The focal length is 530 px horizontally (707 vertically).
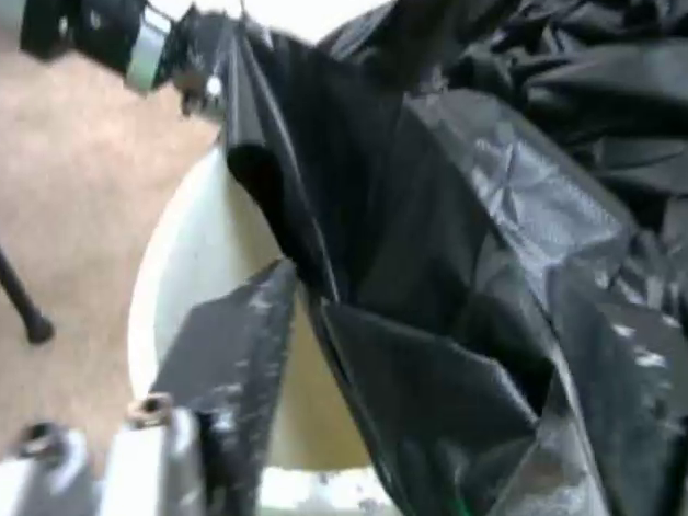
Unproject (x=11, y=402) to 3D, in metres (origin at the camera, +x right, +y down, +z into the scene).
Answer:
(-0.441, 0.145, 0.742)

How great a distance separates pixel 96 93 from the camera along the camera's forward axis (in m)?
1.381

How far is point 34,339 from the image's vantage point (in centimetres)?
81.7

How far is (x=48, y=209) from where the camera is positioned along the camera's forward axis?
1.048 m

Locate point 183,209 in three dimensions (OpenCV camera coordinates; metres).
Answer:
(-0.076, -0.017, 0.263)

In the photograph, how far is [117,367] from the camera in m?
0.795

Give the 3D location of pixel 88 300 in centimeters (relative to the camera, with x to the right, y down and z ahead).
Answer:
(-40.9, 5.3, 89.2)

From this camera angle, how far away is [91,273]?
939mm

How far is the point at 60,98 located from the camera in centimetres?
133.9

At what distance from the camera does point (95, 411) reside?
0.745 meters

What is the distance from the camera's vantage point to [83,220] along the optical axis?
1037mm

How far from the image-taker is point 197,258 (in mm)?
262
